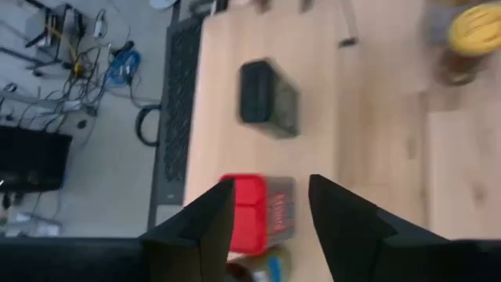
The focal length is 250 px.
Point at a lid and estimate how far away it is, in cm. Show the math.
Location: (249, 238)
Edge pixels: (243, 174), (243, 253)
Size in pixels = 253 − 174 = 79 px
Real size ≈ 6.4 cm
Distance from the camera = focal length × real size ÷ size in pixels = 250 × 6.4 ÷ 79 = 20.3 cm
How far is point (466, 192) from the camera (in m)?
0.32
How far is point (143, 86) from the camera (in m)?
1.74
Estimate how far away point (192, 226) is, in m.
0.06
